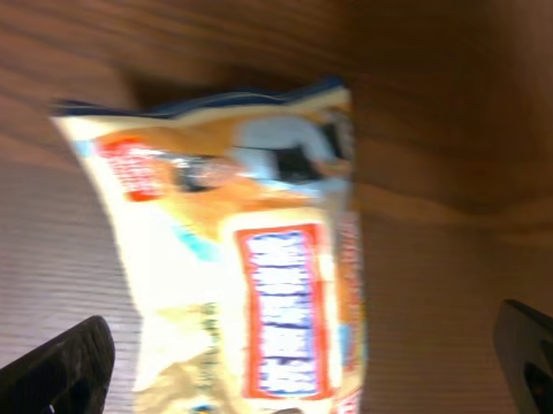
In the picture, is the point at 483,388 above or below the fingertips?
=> below
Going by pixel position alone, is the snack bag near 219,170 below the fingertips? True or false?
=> false
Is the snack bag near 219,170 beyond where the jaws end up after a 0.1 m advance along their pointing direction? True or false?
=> false
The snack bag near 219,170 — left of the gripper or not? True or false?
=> true
